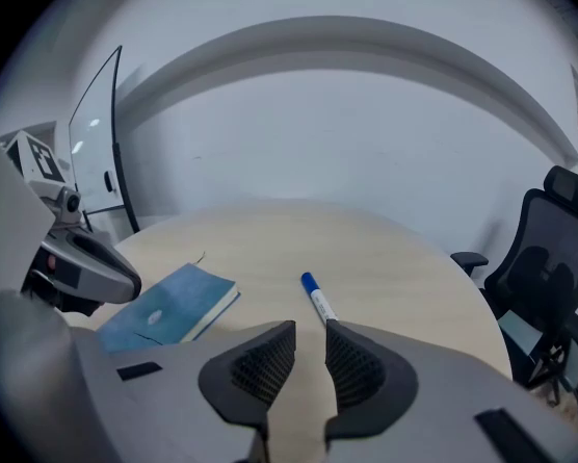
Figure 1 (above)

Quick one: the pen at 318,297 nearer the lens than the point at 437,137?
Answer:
yep
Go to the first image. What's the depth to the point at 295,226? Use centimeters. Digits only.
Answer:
43.5
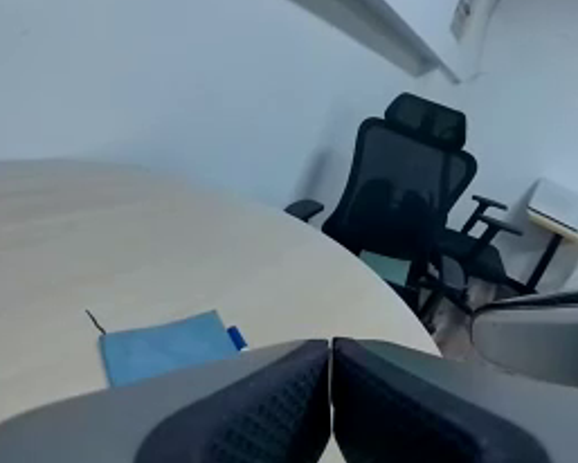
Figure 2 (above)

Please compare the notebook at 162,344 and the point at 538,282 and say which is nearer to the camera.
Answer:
notebook at 162,344
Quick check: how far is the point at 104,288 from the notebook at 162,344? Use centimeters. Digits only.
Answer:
13.8
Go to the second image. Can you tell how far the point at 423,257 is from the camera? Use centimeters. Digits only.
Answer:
141.7
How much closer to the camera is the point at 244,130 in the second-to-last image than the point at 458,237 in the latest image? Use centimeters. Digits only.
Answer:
130.6
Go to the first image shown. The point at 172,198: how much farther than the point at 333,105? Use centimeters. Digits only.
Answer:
40.0
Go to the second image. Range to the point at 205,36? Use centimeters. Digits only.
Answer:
86.8
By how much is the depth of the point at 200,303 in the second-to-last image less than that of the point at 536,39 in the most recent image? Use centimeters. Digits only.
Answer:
184.1
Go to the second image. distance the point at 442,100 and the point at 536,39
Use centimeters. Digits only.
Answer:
97.2
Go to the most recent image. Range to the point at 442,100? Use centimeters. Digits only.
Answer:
243.6
